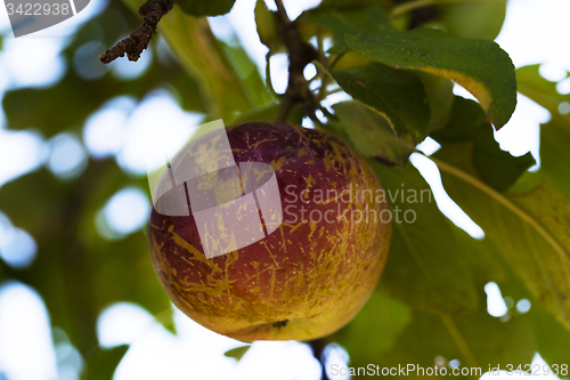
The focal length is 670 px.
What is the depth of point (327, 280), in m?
0.210
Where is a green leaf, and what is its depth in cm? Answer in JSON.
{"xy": [449, 64], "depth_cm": 19.4}
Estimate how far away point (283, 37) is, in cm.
27.8
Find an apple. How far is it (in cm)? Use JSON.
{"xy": [290, 245], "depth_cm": 20.4}
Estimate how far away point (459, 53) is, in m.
0.201
